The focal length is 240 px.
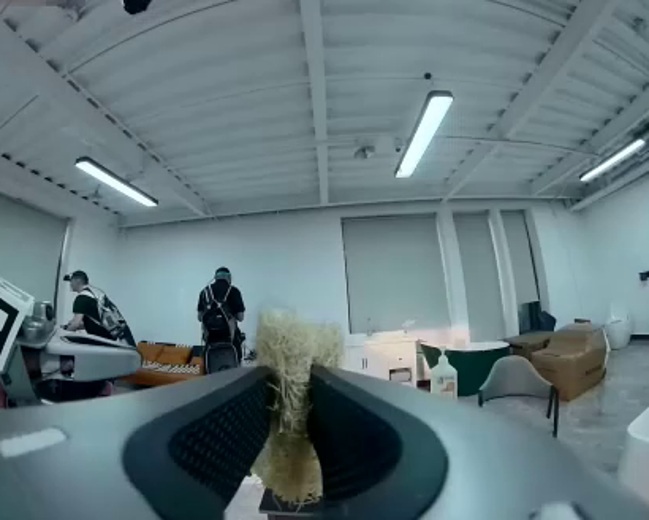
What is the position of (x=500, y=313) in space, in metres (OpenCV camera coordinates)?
(2.768, 0.838, 3.323)

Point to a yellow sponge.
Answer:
(292, 343)

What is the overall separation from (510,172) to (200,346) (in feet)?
16.985

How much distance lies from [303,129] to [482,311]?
3523mm

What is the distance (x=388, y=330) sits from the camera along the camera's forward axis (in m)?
3.354

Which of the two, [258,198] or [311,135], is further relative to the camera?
[258,198]

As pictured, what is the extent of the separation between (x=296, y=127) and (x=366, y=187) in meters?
1.608

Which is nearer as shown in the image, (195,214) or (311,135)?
(311,135)

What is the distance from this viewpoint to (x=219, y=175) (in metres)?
2.651

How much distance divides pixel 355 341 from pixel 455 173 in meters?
2.592

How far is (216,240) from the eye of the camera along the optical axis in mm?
3451

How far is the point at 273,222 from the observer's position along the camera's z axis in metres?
3.517

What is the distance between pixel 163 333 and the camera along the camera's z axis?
3.176 m

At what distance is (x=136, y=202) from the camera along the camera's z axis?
3.012 metres

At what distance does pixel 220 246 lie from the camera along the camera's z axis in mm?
3436

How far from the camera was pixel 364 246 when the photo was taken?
3553 millimetres

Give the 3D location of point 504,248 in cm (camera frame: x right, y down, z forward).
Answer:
(283.4, -15.9, 335.3)

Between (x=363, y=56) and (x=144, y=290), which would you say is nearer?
(x=363, y=56)
